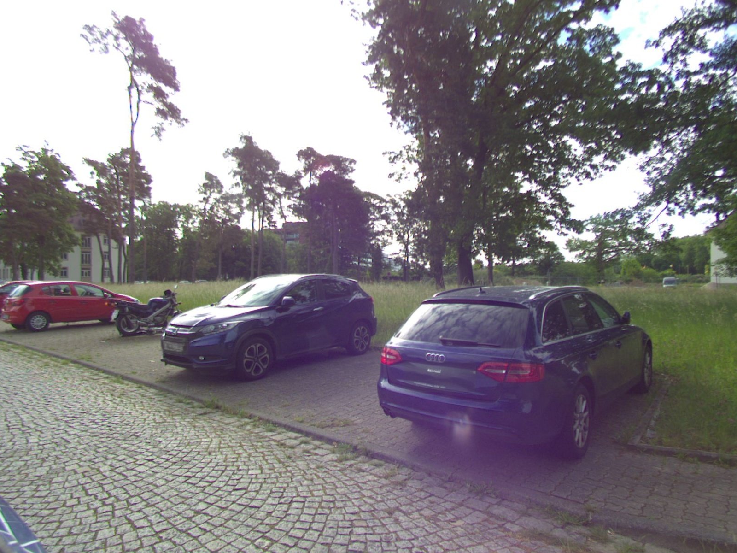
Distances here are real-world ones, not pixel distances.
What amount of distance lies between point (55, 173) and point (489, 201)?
56.1 metres

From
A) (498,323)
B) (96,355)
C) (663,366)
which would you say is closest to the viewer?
(498,323)

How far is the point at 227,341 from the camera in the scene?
6498 millimetres

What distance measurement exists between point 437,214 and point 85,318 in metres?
17.6

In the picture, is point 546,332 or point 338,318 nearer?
point 546,332

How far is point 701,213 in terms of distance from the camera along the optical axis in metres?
44.3

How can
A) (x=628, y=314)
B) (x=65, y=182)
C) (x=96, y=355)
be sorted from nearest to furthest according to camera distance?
(x=628, y=314)
(x=96, y=355)
(x=65, y=182)

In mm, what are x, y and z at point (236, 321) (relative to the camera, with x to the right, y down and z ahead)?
(-1943, 650, 6700)

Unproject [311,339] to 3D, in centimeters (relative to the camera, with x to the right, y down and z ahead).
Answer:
(-98, 105, 783)

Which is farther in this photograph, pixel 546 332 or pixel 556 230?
pixel 556 230

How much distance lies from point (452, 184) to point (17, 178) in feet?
152

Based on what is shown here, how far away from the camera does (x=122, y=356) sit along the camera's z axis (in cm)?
917

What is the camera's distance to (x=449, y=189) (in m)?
25.1

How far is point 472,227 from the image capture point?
92.5 feet

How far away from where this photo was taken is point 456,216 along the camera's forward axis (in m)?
26.4

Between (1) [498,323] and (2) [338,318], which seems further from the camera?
(2) [338,318]

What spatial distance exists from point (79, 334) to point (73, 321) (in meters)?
1.69

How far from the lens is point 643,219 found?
2097cm

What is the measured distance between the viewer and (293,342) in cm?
750

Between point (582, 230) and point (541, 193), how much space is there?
3.34 m

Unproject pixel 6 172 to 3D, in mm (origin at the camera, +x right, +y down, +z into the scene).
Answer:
(-46224, -12900, 57444)

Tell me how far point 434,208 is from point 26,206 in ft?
149

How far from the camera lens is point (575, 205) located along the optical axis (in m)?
28.7
